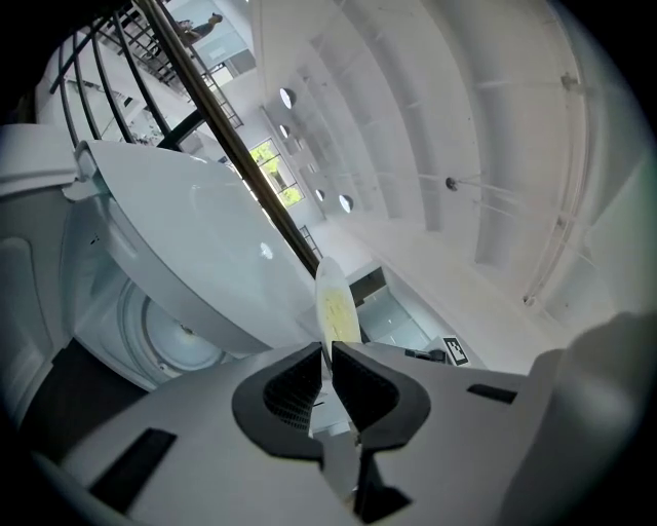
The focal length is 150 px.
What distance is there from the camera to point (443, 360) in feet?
0.605

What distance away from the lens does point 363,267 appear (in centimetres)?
439.5

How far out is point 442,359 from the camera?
0.186m

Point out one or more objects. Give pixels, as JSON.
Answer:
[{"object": "turntable", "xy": [170, 344]}]

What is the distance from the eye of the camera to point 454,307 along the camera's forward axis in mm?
2258

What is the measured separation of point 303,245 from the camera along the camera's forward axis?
77.5cm
